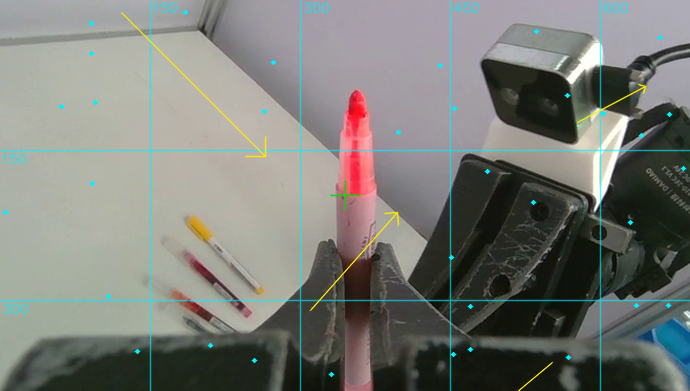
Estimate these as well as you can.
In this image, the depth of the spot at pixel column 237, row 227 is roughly 0.651 metres.
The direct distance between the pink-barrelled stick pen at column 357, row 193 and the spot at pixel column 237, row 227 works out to 0.561 metres.
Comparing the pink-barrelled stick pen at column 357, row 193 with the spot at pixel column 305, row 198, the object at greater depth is the spot at pixel column 305, row 198.
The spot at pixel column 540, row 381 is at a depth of 0.031 metres.
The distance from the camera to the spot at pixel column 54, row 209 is 0.537 metres.
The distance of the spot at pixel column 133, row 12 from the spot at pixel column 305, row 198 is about 0.473 metres.
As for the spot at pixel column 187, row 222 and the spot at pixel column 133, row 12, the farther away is the spot at pixel column 133, row 12.
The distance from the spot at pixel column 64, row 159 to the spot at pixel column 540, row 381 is 0.674 metres.
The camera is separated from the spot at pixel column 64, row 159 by 0.590 metres.
